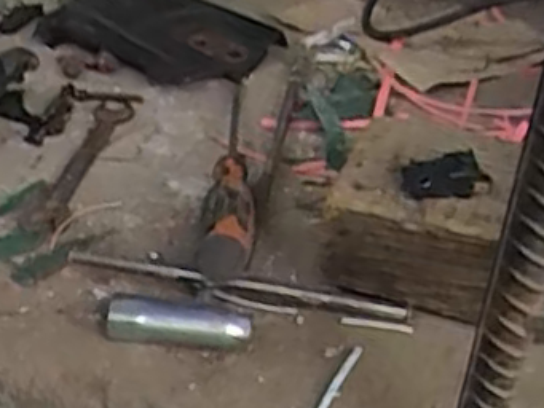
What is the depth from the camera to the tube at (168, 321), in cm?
45.2
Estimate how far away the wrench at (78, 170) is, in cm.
58.4
